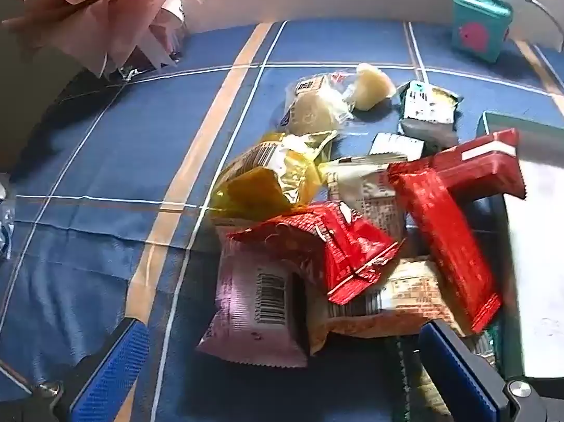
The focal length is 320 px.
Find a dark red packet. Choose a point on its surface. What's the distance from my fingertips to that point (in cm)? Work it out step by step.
Where the fingertips would meet: at (281, 312), depth ≈ 13.1 cm
Dark red packet: at (328, 241), depth ≈ 16.1 cm
Ahead = object depth - fingertip depth = 16.1 - 13.1 = 3.0 cm
Right of the fingertips ≈ 2.4 cm
Down from the fingertips ≈ -2.8 cm
Total distance = sqrt(ahead^2 + right^2 + down^2) = sqrt(3.0^2 + 2.4^2 + (-2.8)^2) = 4.8 cm
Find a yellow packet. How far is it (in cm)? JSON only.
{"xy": [272, 178], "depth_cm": 18.8}
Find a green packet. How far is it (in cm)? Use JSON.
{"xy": [417, 408], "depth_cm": 16.0}
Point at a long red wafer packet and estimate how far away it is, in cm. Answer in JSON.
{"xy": [440, 220], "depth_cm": 18.6}
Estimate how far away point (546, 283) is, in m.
0.181
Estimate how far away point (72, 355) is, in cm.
21.5
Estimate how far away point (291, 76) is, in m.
0.354
